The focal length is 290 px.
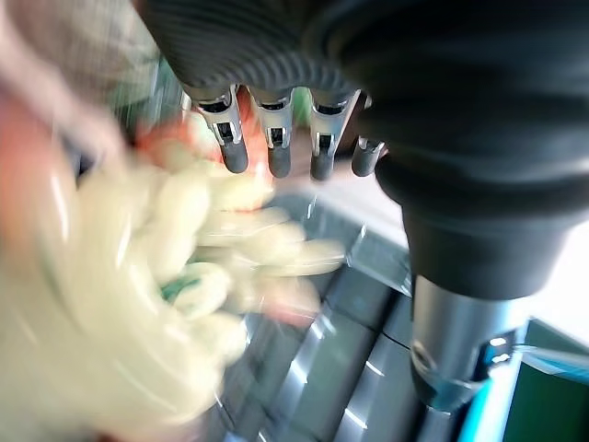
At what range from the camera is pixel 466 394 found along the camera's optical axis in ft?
0.241

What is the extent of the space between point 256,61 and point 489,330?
0.073 meters

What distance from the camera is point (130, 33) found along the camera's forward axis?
0.225 metres

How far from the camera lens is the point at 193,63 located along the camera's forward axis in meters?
0.068

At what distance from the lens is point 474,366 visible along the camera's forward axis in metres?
0.067

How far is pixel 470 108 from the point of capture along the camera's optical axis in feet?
0.123

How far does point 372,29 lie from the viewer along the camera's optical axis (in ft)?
0.125

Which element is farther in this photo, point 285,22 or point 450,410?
point 450,410

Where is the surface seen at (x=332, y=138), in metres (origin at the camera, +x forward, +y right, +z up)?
(0.153, 0.017, 0.053)

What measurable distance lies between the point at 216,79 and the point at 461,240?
66 mm

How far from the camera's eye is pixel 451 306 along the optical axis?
0.060m

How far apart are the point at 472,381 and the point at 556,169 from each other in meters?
0.054

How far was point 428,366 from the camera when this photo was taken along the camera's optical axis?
0.073 meters

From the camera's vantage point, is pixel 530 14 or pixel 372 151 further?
pixel 372 151

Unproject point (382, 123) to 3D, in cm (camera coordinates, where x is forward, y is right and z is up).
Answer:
(4.8, 1.4, 1.9)

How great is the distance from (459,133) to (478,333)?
0.145 ft

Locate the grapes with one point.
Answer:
(138,277)

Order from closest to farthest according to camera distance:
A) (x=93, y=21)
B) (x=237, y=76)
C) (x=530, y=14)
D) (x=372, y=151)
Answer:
(x=530, y=14)
(x=237, y=76)
(x=372, y=151)
(x=93, y=21)
